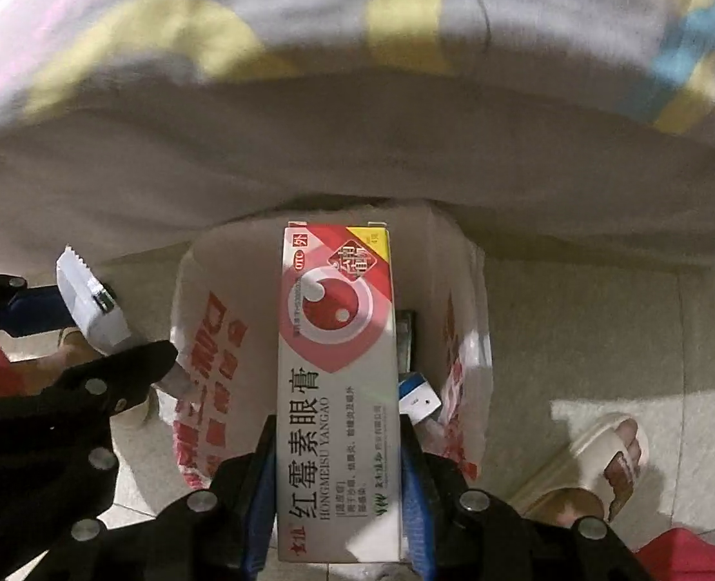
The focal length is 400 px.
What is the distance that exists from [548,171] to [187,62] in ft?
0.49

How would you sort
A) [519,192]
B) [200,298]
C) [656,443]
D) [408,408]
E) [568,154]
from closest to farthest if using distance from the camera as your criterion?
[568,154]
[519,192]
[200,298]
[408,408]
[656,443]

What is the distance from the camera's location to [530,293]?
0.47 meters

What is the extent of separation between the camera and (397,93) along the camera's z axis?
112mm

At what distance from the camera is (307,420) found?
0.324 feet

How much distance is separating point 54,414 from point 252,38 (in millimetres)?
109

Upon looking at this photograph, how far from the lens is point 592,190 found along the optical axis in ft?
0.56

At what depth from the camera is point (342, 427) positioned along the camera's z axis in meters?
0.10

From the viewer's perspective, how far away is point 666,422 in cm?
39.8

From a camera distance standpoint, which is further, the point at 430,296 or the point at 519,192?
the point at 430,296

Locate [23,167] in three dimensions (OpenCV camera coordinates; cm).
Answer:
(-13.9, -5.7, 11.8)

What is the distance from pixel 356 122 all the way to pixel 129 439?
587 millimetres

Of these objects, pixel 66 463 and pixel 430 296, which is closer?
pixel 66 463

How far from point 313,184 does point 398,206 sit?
6.7cm

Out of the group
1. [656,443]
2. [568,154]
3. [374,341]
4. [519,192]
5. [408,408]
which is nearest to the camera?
[374,341]

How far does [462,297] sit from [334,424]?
19.3 cm

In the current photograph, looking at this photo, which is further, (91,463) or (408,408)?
(408,408)

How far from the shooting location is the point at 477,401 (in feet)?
0.79

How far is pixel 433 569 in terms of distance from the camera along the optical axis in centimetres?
5.9

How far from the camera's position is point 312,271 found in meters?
0.12

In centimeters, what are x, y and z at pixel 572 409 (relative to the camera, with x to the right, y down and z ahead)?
(26.9, 14.0, 42.6)

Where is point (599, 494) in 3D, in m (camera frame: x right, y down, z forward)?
(0.257, 0.202, 0.316)

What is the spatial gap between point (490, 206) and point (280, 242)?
165mm
